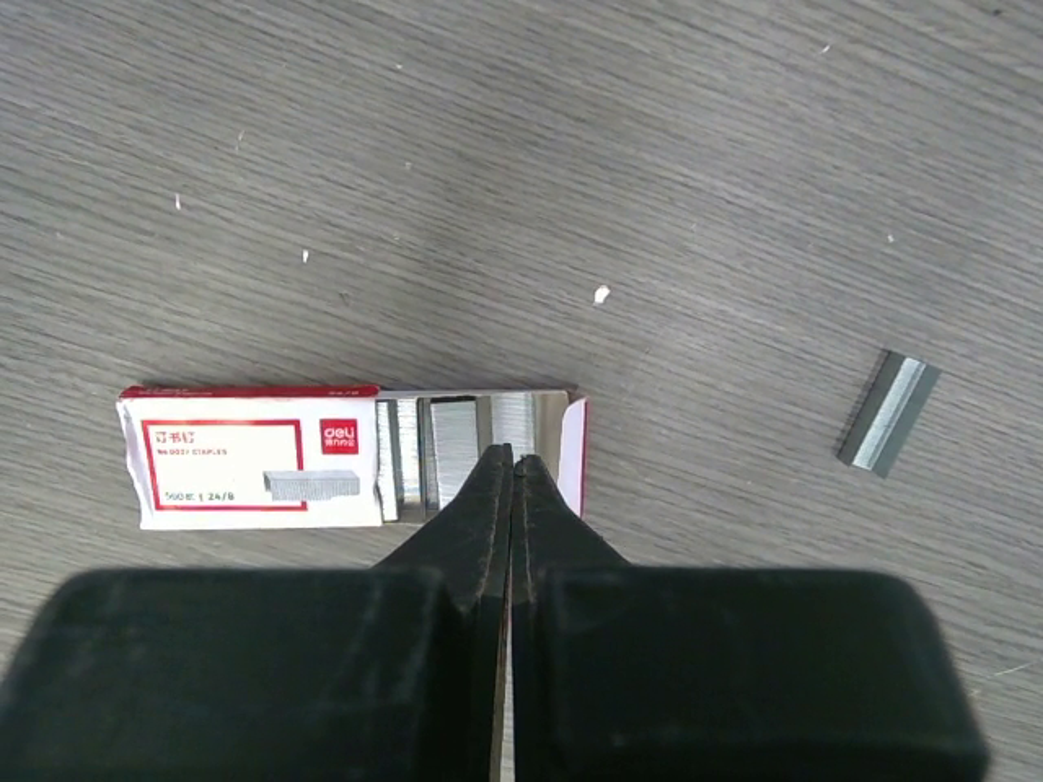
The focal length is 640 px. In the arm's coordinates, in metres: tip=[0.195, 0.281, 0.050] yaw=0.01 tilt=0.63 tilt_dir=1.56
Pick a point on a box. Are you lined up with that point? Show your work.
Box: at (281, 456)
Where the gripper would land if lowered vertically: (512, 424)
Offset right in the image: about -0.063 m
Offset up in the image: about -0.005 m
Image right, in the arm's axes = (cos(yaw), sin(yaw)) = (cos(0.01), sin(0.01)) = (1.000, 0.010)
Image up, in the arm's axes = (-sin(yaw), cos(yaw)) = (-0.010, 1.000)
Move = offset right * image right + offset up * image up = -0.063 * (1.000, 0.010) + (-0.005) * (-0.010, 1.000) = (-0.063, -0.006) m
New position = tip + move = (0.195, 0.281) + (-0.063, -0.006) = (0.132, 0.275) m
Length of the move = sqrt((-0.063)^2 + (-0.006)^2) = 0.063 m
Lined up (within 0.02 m)? 0.063 >= 0.02, so no
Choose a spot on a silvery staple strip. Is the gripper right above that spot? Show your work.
Silvery staple strip: at (903, 383)
Where the gripper would land if lowered vertically: (512, 424)
Offset right in the image: about 0.115 m
Offset up in the image: about 0.012 m
Image right, in the arm's axes = (cos(yaw), sin(yaw)) = (cos(0.01), sin(0.01)) = (1.000, 0.010)
Image up, in the arm's axes = (-sin(yaw), cos(yaw)) = (-0.010, 1.000)
Move = offset right * image right + offset up * image up = 0.115 * (1.000, 0.010) + 0.012 * (-0.010, 1.000) = (0.115, 0.013) m
New position = tip + move = (0.195, 0.281) + (0.115, 0.013) = (0.310, 0.294) m
Length of the move = sqrt(0.115^2 + 0.013^2) = 0.116 m
Lined up (within 0.02 m)? 0.116 >= 0.02, so no
